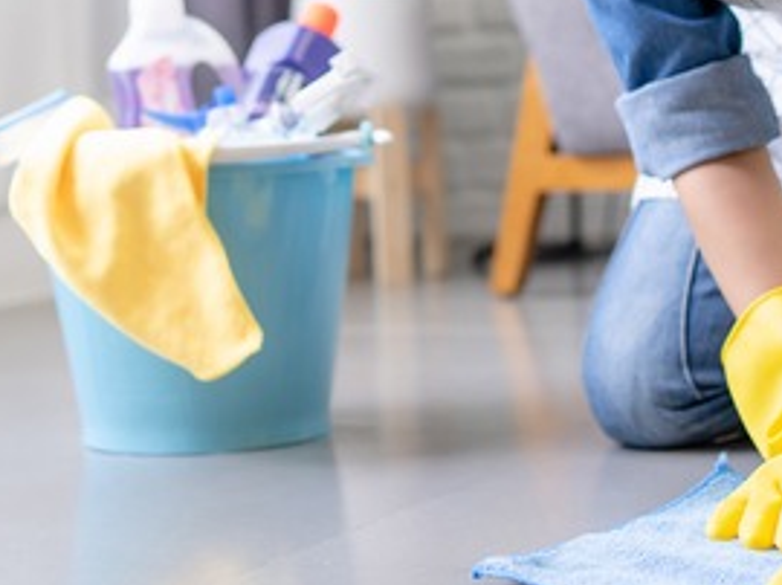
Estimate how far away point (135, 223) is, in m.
1.538
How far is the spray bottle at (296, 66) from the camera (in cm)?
170.8
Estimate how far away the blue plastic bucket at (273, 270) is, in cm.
165.1
